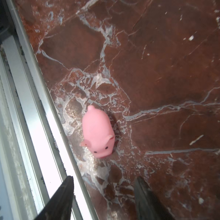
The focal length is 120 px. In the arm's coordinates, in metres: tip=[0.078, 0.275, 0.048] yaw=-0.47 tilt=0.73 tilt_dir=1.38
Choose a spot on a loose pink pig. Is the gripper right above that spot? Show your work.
Loose pink pig: at (98, 131)
Where the gripper would land: (110, 170)
Offset right in the image ≈ -0.006 m
Offset up in the image ≈ 0.037 m
Image right, in the arm's axes = (cos(yaw), sin(yaw)) = (cos(-0.47), sin(-0.47)) = (0.892, -0.453)
Image up, in the arm's axes = (-sin(yaw), cos(yaw)) = (0.453, 0.892)
Move = offset right · image right + offset up · image up = -0.006 · (0.892, -0.453) + 0.037 · (0.453, 0.892) = (0.011, 0.036) m
Goal = tip + move = (0.078, 0.275) + (0.011, 0.036) = (0.089, 0.311) m
Length of the move = √(0.011² + 0.036²) = 0.038 m
Lined up (within 0.02 m)? 0.038 ≥ 0.02, so no
